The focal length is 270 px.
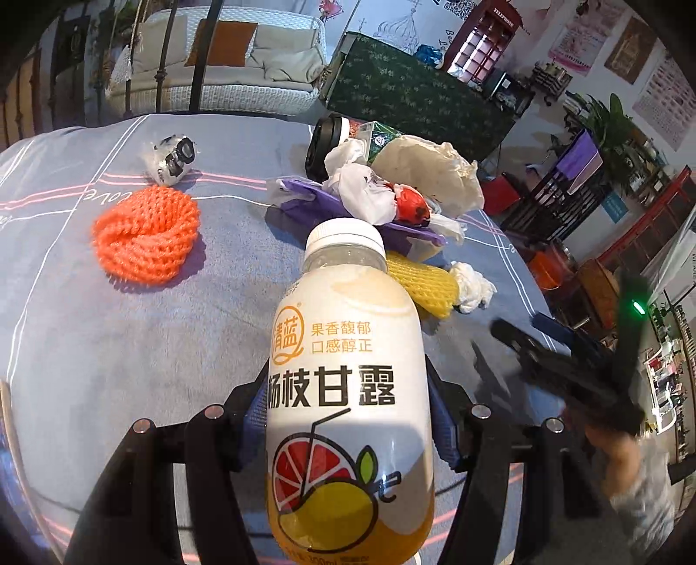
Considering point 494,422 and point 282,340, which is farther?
point 282,340

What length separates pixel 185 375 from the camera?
135 mm

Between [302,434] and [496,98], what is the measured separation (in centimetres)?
320.9

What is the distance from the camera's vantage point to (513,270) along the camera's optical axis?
36.3cm

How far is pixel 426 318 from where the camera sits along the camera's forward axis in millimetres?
235

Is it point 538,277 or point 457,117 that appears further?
point 457,117

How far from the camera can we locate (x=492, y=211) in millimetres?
1622

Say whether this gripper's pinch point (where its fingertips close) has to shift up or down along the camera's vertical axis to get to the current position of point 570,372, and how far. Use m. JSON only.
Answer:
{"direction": "down", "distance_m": 0.022}

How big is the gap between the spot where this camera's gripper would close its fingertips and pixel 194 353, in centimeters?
9.9

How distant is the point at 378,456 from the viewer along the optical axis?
63 millimetres

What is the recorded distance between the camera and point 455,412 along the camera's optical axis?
75 millimetres

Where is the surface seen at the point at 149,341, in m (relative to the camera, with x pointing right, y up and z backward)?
(-0.129, -0.031, -0.135)

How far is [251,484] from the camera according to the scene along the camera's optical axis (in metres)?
0.115

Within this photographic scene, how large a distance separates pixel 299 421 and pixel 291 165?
0.299m

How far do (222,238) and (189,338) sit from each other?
0.091 m

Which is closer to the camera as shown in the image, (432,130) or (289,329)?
(289,329)

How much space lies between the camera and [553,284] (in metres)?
1.495

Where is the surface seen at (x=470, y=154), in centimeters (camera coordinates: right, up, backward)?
(132.2, 151.8, -242.2)

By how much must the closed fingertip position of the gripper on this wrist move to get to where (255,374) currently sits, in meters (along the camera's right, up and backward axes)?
(-0.059, -0.016, -0.023)

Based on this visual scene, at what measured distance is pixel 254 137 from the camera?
1.005 feet

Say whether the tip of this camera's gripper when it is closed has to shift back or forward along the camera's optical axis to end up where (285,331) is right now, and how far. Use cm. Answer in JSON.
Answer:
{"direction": "back", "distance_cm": 4.0}

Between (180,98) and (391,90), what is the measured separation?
1.677 m

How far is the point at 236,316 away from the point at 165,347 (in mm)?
54

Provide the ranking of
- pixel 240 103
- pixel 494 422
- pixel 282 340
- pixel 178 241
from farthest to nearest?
pixel 240 103 > pixel 178 241 > pixel 282 340 > pixel 494 422

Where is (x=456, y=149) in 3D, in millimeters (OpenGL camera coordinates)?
(1111, 1512, -2345)

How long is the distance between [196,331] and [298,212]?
14.2 cm

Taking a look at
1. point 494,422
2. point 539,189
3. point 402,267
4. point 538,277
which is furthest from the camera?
point 538,277
